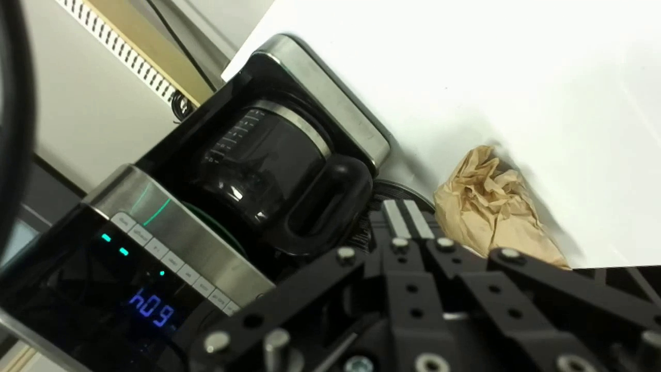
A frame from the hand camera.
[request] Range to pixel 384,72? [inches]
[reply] 15.7 in
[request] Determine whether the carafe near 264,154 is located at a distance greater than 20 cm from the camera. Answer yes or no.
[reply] yes
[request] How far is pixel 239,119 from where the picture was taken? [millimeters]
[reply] 406 mm
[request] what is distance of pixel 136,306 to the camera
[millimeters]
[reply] 283 mm
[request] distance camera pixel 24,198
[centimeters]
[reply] 56.0 cm
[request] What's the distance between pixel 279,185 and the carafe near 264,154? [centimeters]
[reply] 3.5 cm
